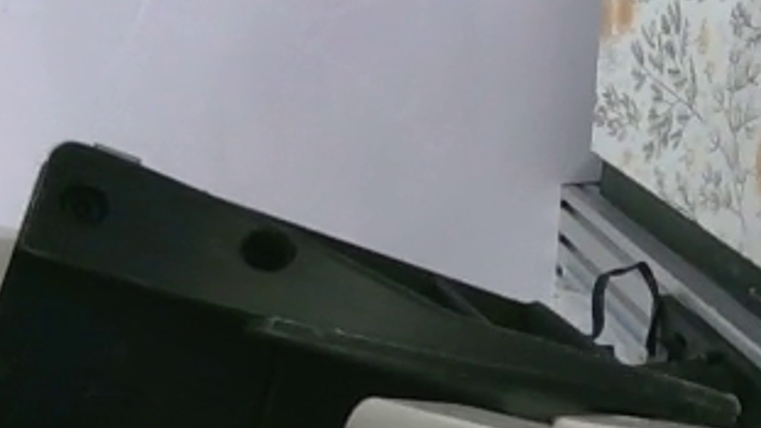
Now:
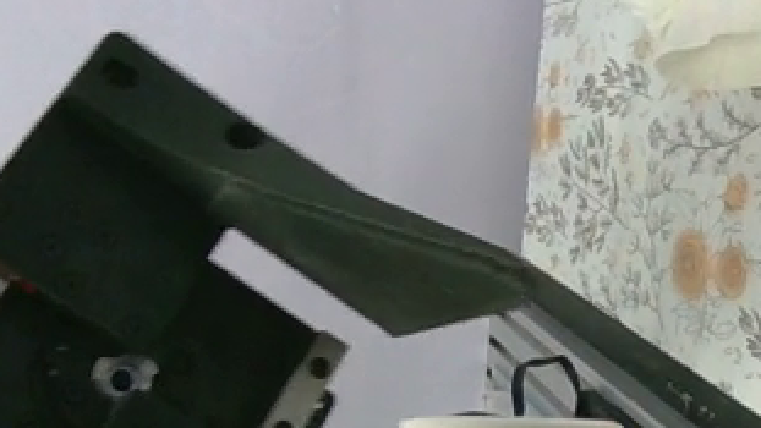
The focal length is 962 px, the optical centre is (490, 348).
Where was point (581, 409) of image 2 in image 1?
[657, 315]
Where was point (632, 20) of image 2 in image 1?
out of view
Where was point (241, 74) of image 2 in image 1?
out of view
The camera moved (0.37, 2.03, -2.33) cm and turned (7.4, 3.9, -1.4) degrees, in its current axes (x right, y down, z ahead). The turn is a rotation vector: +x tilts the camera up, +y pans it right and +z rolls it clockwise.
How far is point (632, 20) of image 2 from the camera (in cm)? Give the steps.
Match in image 1: out of view, so can't triangulate
Depth by eye ~ 58.2 cm
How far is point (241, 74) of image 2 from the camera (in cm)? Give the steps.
Match in image 1: out of view, so can't triangulate
Depth by eye ~ 71.5 cm
